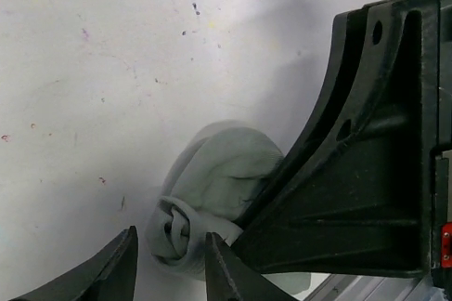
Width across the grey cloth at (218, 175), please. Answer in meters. About 0.042 m
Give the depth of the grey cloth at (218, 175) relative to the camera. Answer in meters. About 0.184 m
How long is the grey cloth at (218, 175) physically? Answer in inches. About 3.2 in
